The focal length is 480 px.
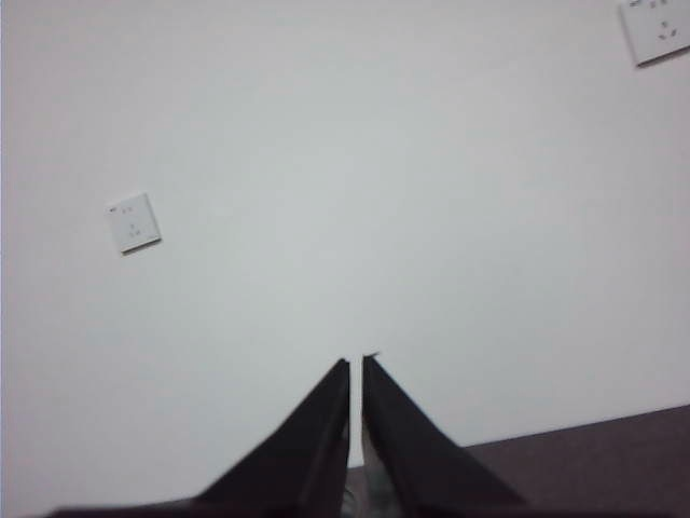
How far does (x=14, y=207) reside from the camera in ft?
3.080

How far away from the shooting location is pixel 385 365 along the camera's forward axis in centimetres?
80.6

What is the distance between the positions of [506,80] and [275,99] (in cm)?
36.7

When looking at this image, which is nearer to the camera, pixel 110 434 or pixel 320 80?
pixel 320 80

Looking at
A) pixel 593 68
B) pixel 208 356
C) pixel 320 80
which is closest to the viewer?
pixel 593 68

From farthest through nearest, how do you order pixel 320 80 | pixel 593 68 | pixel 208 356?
pixel 208 356 > pixel 320 80 > pixel 593 68

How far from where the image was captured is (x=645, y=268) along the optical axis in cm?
69.5

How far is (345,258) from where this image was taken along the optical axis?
2.641 ft

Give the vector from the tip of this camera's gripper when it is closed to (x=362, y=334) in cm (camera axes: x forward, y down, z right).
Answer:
(68.5, 9.8, 1.4)

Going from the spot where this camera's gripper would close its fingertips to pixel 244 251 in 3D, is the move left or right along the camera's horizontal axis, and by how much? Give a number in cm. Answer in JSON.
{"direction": "left", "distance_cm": 19.1}

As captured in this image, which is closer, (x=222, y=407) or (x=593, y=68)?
(x=593, y=68)

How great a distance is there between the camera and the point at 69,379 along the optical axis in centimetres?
93.6

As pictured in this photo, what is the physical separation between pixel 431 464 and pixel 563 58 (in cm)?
76.7

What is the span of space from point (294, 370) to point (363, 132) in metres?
0.418

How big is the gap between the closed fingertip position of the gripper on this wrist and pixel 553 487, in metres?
0.597

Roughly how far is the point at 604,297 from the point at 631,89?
0.977 ft

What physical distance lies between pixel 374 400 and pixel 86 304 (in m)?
0.962

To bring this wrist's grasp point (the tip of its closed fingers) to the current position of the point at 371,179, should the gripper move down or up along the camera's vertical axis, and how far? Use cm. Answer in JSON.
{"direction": "up", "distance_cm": 15.5}

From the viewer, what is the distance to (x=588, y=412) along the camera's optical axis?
0.732 metres

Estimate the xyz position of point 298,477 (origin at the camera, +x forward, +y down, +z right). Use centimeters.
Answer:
(7.2, 3.2, -0.8)

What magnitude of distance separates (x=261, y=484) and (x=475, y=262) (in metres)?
0.715

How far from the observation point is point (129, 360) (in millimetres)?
903

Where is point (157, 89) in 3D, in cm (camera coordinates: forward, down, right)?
(85.8, -29.6, -34.3)

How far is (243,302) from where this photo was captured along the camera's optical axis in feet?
2.794

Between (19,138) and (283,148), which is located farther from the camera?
(19,138)

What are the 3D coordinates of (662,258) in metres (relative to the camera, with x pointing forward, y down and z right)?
(0.689, 0.001, 0.435)

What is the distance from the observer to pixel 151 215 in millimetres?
874
